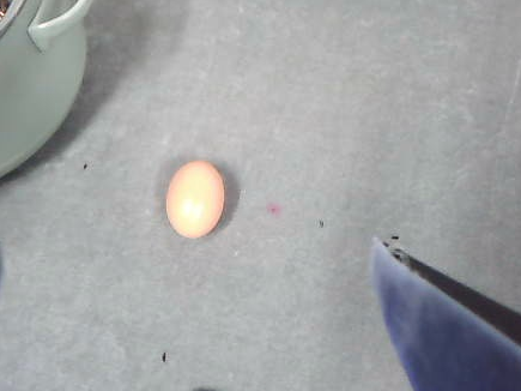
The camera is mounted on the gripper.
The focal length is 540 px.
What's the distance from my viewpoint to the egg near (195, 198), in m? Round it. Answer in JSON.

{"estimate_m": 0.39}

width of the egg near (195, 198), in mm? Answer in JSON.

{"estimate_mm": 44}

